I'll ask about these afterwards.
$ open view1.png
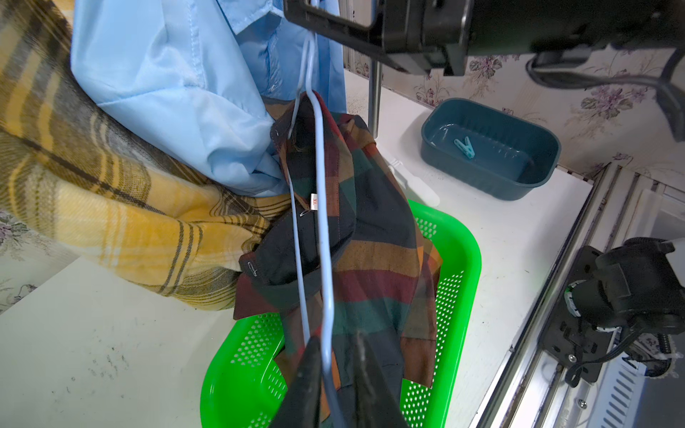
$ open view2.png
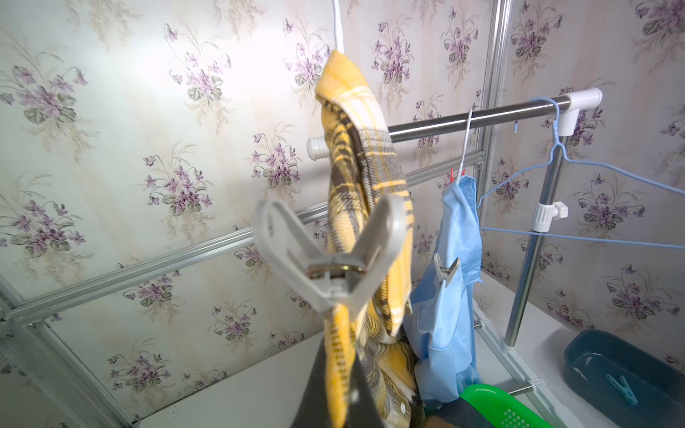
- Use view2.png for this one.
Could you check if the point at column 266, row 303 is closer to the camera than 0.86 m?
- Yes
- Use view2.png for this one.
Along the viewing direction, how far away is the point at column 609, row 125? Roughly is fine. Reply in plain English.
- Measured from the camera, the point at column 609, row 125 is 0.54 m away.
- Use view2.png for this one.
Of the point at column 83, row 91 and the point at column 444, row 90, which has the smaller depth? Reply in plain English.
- Of the point at column 83, row 91 and the point at column 444, row 90, the one in front from the camera's view is the point at column 83, row 91.
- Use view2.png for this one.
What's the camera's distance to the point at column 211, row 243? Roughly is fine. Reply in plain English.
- Seen from the camera, the point at column 211, row 243 lies at a depth of 0.55 m.
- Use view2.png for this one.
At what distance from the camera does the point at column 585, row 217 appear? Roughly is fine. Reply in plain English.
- The image puts the point at column 585, row 217 at a depth of 0.63 m.
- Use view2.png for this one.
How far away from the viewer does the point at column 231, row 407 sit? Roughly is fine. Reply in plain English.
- The distance between the lens and the point at column 231, row 407 is 0.60 m.
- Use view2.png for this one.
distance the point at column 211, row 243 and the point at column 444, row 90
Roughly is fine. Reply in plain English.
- Taking depth into account, the point at column 211, row 243 and the point at column 444, row 90 are 0.73 m apart.
